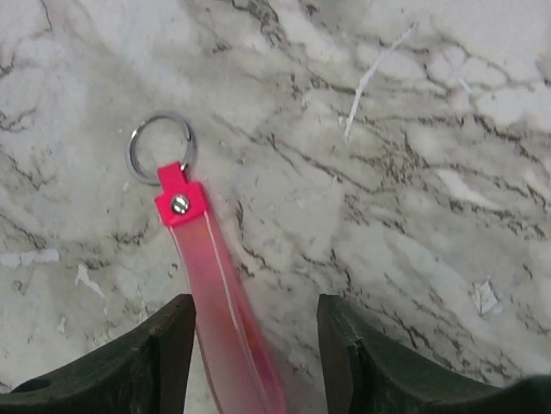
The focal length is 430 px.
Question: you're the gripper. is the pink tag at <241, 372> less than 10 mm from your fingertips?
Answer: no

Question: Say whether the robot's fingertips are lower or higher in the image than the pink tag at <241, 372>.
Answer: higher

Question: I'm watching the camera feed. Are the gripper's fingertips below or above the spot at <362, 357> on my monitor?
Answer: above

